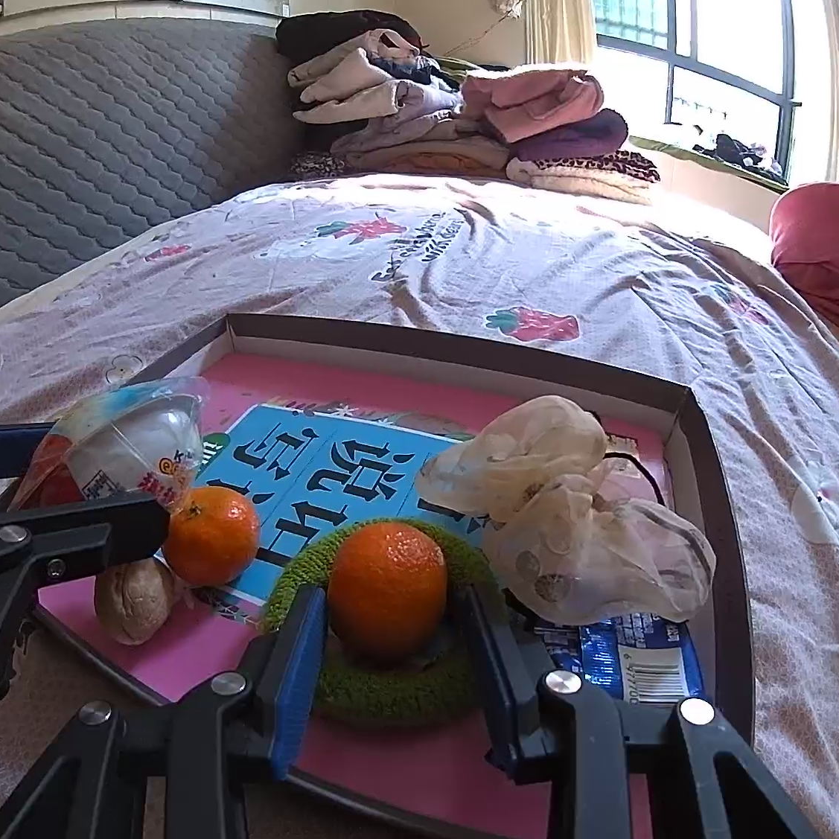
### What's the orange @ [388, 577]'s width (centimeters)? Answer in JSON.
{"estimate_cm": 3.3}

